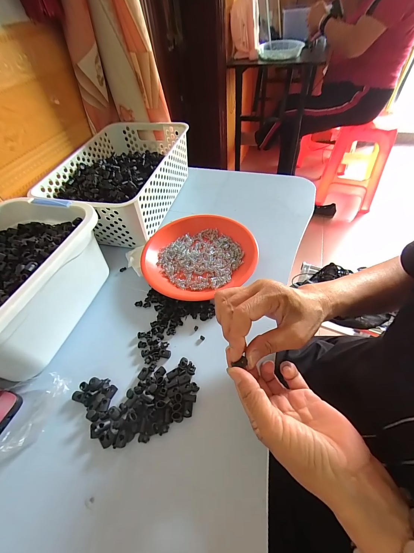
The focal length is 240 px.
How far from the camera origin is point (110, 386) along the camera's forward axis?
0.296 metres

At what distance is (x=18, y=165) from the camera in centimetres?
40.4

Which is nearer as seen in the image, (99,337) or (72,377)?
(72,377)

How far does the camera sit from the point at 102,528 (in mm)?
219

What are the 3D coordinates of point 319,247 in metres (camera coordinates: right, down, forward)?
(0.704, -0.182, 1.502)

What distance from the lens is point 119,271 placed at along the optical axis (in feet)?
1.408

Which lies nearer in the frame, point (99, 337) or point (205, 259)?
point (99, 337)

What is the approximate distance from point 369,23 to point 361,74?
156 millimetres

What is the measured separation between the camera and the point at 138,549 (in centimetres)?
21.0

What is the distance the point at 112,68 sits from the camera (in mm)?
489

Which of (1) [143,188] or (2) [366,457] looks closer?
(2) [366,457]

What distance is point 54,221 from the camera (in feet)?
1.283

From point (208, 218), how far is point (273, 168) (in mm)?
1680

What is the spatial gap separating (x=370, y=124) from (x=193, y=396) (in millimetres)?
1493

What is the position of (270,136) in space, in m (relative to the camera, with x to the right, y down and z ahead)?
(0.397, -0.866, 1.483)

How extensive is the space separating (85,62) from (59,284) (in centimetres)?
44.3

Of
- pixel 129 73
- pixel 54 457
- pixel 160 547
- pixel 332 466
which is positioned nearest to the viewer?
pixel 332 466

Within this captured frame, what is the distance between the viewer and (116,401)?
287 millimetres

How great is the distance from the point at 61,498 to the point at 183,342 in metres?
0.194

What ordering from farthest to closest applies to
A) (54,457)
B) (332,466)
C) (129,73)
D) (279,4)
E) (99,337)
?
(279,4) > (129,73) > (99,337) > (54,457) > (332,466)

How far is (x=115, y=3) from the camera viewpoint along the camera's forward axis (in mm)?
415

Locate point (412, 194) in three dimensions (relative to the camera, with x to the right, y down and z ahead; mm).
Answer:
(1316, -527, 1533)

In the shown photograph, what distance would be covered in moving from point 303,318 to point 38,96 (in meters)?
0.562
